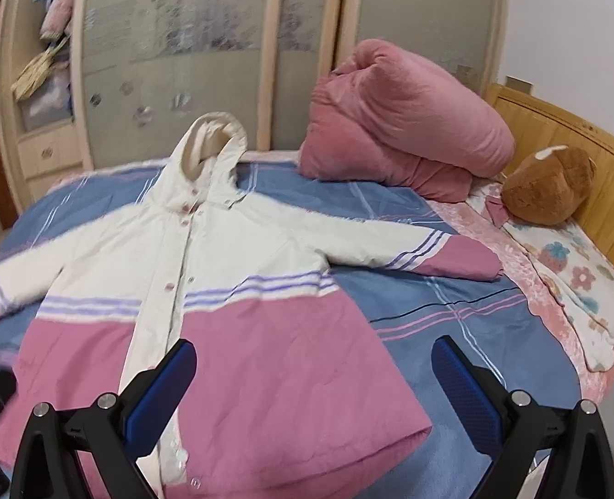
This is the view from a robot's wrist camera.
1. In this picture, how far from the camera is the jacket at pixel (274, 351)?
Somewhere near 13.5 in.
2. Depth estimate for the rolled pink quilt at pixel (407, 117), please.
Close to 24.6 in.
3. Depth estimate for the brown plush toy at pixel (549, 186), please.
The depth is 21.8 in.
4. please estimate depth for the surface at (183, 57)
Estimated at 30.8 in.
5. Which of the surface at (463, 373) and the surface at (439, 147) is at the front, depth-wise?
Closer: the surface at (463, 373)
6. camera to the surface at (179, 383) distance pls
Around 3.6 in.
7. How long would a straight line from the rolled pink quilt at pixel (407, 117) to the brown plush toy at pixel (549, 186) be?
Around 17.9 in, point to point.
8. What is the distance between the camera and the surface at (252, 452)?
I'd say 9.4 in.
